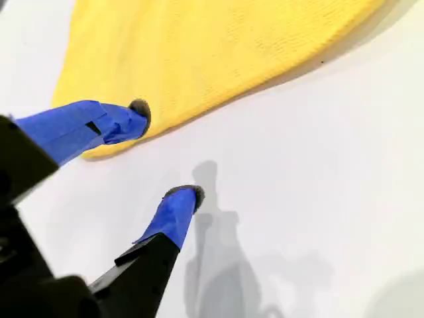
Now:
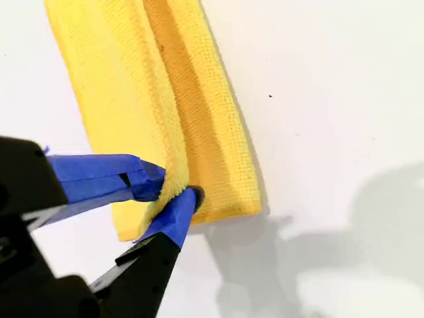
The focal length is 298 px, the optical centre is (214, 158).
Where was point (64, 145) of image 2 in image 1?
[15, 90]
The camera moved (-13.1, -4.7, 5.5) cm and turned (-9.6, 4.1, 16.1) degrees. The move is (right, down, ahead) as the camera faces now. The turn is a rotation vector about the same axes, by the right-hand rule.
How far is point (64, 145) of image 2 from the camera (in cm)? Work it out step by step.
Match in image 1: (15, 90)
Lens distortion: small
With the camera's turn undone = (15, 90) rotated by (9.6, -4.1, -16.1) degrees = (-46, 98)
Shift in x = -46 - 64 = -110 px
Pixels from centre = -46 - 214 = -260 px
Depth = (focal length * move right - pixels from centre * move ahead) / shift = (298 * (-13.1) - (-260) * 5.5) / (-110) = (-3903.8 - (-1430)) / (-110) = -2473.8 / (-110) = 22.5 cm
